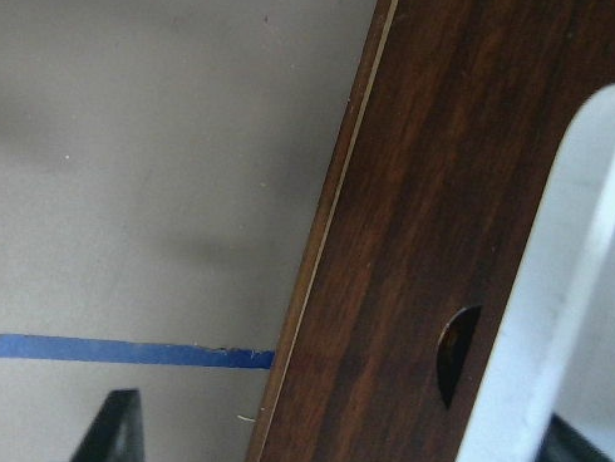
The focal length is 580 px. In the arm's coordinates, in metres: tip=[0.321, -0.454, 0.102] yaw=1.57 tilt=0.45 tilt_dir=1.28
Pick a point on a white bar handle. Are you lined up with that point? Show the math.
White bar handle: pixel (572, 296)
Spot straight below the gripper: (196, 270)
Gap right in the image ≈ 0.018 m
Gap up in the image ≈ 0.050 m (measured parallel to the ground, though from here the point appears below the landing spot)
Image right, in the arm's axes = (cos(yaw), sin(yaw)) = (cos(1.57), sin(1.57)) = (0.001, 1.000)
Image up, in the arm's axes = (-sin(yaw), cos(yaw)) = (-1.000, 0.001)
Move = gap right · image right + gap up · image up = 0.018 · (0.001, 1.000) + 0.050 · (-1.000, 0.001) = (-0.050, 0.018) m
Target = tip + move = (0.321, -0.454) + (-0.050, 0.018) = (0.271, -0.436) m
Length of the move = √((-0.050)² + 0.018²) = 0.053 m
Lined up (within 0.02 m)? 0.053 ≥ 0.02, so no
